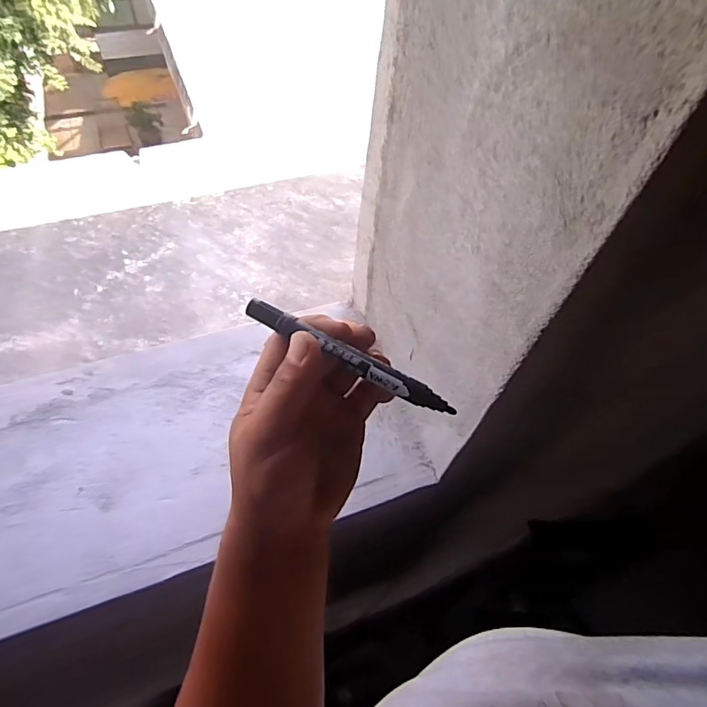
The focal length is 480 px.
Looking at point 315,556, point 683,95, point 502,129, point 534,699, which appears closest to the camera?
point 683,95

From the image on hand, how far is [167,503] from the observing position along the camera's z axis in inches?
26.95

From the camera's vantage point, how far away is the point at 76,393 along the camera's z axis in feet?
2.503

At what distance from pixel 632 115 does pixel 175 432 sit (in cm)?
68.0

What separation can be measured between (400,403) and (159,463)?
14.92 inches

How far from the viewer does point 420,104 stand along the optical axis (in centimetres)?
50.5

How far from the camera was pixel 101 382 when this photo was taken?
2.553 ft

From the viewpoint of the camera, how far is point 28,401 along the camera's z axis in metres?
0.763

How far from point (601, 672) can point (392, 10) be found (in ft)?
2.034

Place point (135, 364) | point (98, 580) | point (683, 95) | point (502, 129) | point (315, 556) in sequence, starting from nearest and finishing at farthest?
1. point (683, 95)
2. point (315, 556)
3. point (502, 129)
4. point (98, 580)
5. point (135, 364)

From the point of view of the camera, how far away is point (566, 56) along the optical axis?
318mm

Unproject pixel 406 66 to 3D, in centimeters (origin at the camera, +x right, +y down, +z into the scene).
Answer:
(5.6, -30.2, 51.1)

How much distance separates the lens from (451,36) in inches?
16.74

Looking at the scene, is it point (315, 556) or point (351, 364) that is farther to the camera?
point (315, 556)

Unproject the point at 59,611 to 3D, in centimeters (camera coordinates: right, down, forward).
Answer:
(-37.2, 32.6, 60.7)

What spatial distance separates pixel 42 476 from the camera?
689 millimetres

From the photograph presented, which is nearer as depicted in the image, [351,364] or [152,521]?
[351,364]

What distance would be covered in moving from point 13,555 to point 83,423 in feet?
0.637

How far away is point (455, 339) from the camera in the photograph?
0.571 meters

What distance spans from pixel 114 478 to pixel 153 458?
0.058 meters

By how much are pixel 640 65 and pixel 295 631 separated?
398 millimetres

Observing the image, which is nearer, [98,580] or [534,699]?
[534,699]

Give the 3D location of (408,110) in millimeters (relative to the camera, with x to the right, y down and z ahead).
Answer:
(60, -265, 529)
